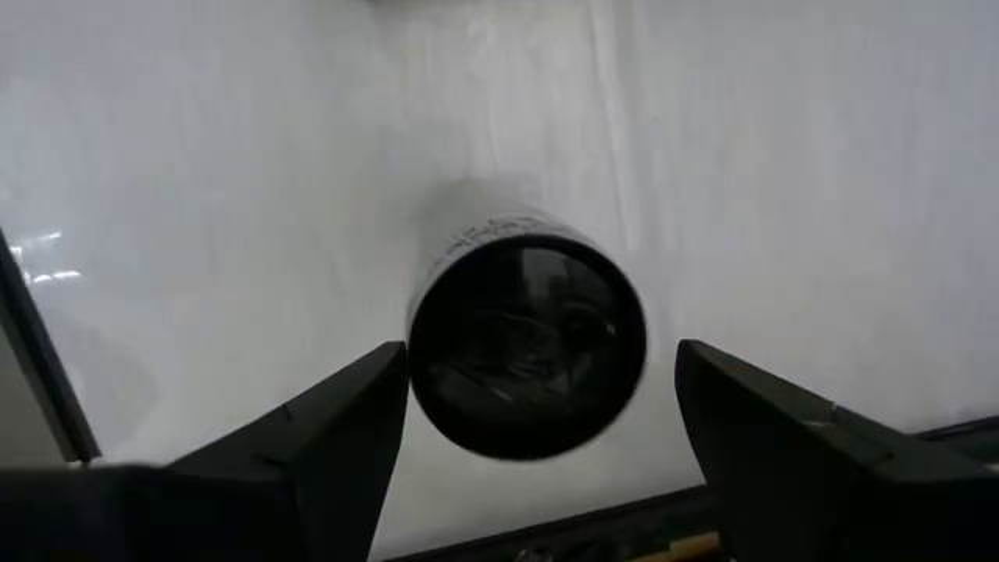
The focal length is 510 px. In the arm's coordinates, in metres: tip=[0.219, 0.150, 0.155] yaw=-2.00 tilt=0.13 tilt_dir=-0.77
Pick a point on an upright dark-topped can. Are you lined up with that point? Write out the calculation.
Upright dark-topped can: pixel (528, 344)
Spot straight below the gripper: (545, 367)
Offset right in the image ≈ -0.003 m
Offset up in the image ≈ 0.005 m
Image right, in the arm's axes = (cos(yaw), sin(yaw)) = (cos(-2.00), sin(-2.00)) = (-0.416, -0.909)
Image up, in the arm's axes = (-sin(yaw), cos(yaw)) = (0.909, -0.416)
Move = offset right × image right + offset up × image up = -0.003 × (-0.416, -0.909) + 0.005 × (0.909, -0.416) = (0.006, 0.001) m
Goal = tip + move = (0.219, 0.150) + (0.006, 0.001) = (0.225, 0.151) m
Length of the move = √(0.006² + 0.001²) = 0.006 m
Lined up (within 0.02 m)? 0.006 < 0.02, so yes
